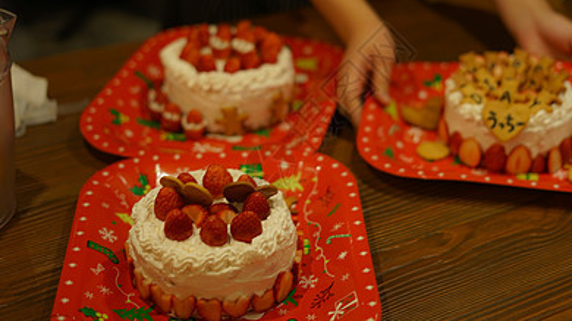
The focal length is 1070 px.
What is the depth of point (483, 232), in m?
1.02
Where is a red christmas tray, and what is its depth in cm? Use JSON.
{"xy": [144, 135], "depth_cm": 116.1}
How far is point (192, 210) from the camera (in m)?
0.93
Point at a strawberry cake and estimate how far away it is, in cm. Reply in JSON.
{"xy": [213, 245], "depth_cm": 90.7}
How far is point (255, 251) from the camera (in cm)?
91.0
